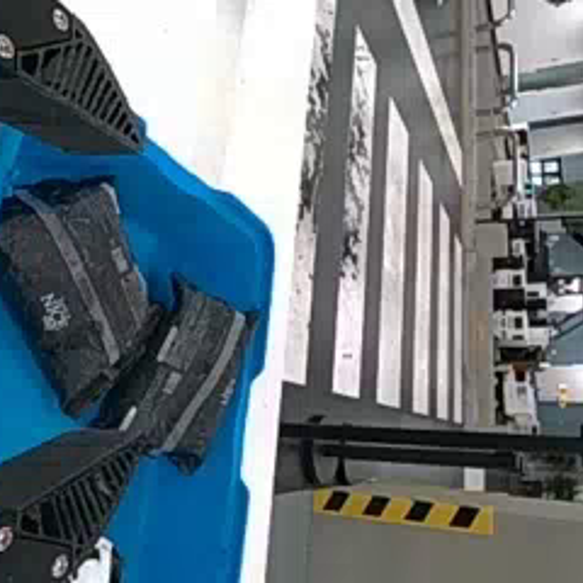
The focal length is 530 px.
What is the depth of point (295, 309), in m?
2.319
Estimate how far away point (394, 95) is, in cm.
396.4
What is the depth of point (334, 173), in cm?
279.5
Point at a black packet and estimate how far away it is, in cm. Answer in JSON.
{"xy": [71, 282], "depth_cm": 28.9}
